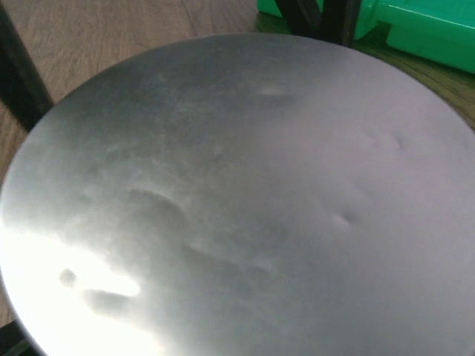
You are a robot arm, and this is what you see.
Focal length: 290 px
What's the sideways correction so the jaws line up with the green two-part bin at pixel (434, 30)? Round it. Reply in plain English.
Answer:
Seen from the wrist camera, the green two-part bin at pixel (434, 30) is offset from the fingertips by 5 in right.
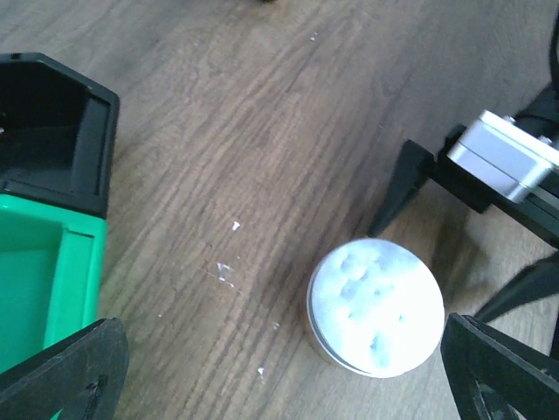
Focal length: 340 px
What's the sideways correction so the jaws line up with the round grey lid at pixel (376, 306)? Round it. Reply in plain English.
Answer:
Seen from the wrist camera, the round grey lid at pixel (376, 306) is offset from the fingertips by 2 in right.
